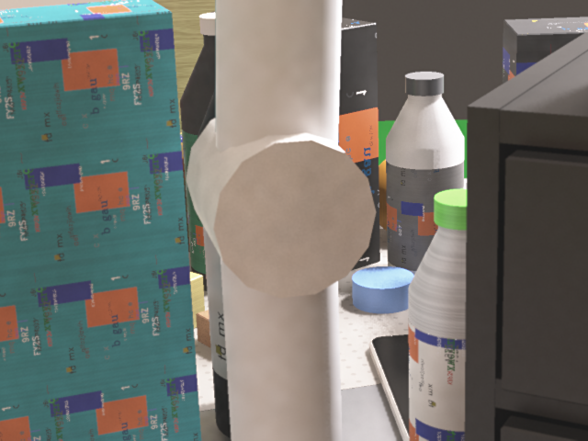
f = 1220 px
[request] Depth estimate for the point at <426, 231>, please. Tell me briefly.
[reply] Approximately 37.6 inches.
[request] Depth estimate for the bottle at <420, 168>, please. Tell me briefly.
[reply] Approximately 37.0 inches.
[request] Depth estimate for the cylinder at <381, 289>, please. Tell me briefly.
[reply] Approximately 36.2 inches.
